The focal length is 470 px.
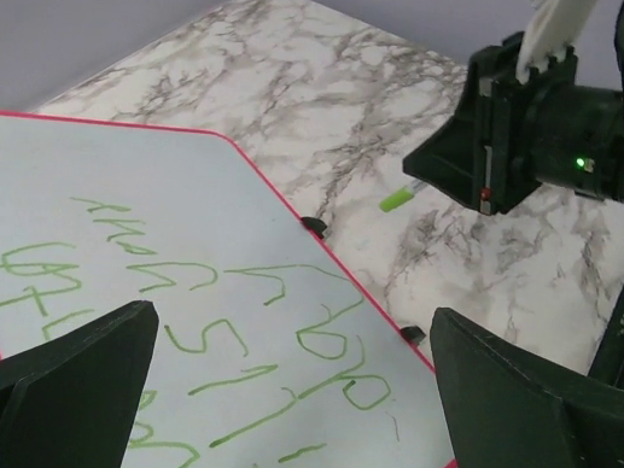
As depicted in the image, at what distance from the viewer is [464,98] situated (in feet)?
0.950

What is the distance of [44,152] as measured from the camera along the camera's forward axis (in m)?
0.378

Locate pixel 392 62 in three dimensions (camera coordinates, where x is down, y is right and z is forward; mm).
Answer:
(-260, 123, 731)

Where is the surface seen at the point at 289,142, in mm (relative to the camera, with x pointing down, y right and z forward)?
(-115, -29, 605)

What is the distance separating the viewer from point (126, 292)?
1.007 feet

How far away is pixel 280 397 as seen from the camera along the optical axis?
299 millimetres

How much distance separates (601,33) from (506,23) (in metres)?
0.123

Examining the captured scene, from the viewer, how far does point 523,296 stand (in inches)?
18.98

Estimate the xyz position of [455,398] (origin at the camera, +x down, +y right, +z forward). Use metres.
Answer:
(0.042, 0.037, 0.120)

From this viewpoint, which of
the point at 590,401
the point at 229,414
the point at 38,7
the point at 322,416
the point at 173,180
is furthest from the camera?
the point at 38,7

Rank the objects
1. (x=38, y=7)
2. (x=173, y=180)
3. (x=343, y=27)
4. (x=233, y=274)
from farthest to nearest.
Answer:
(x=343, y=27) > (x=38, y=7) > (x=173, y=180) > (x=233, y=274)

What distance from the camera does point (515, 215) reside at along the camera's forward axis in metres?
0.551

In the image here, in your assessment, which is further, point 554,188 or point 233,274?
point 554,188

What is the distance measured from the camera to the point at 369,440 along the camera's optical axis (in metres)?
0.305

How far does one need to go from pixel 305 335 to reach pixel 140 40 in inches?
22.68

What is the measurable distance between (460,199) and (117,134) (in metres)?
0.320

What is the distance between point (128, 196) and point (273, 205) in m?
0.148

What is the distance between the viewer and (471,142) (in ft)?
1.017

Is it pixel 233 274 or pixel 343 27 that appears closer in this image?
pixel 233 274

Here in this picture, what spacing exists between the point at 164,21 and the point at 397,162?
1.425ft

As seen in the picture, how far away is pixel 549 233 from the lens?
0.537 m

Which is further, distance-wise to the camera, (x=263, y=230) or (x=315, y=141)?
(x=315, y=141)

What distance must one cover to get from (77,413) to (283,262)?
1.051 feet
